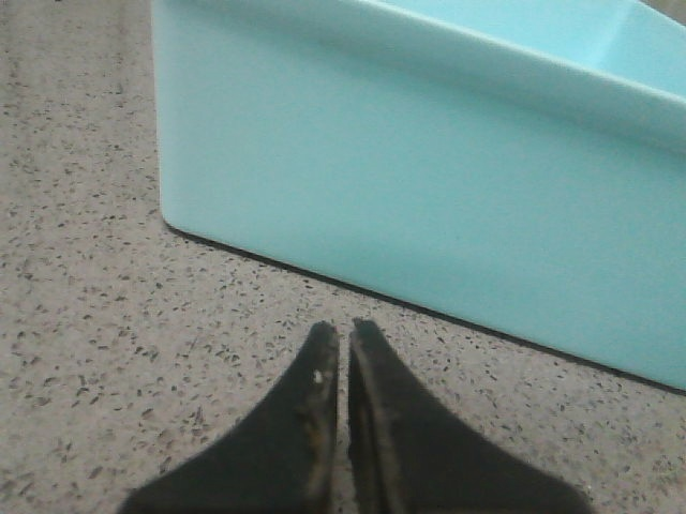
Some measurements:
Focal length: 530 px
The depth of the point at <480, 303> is 19.3 centimetres.
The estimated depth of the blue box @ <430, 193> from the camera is 16.8 centimetres.
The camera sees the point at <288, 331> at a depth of 18.3 centimetres.
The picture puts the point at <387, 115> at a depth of 15.4 centimetres.
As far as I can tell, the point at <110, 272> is 18.3 centimetres from the camera.
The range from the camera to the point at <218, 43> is 15.2 centimetres.
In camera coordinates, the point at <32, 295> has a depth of 16.8 centimetres.
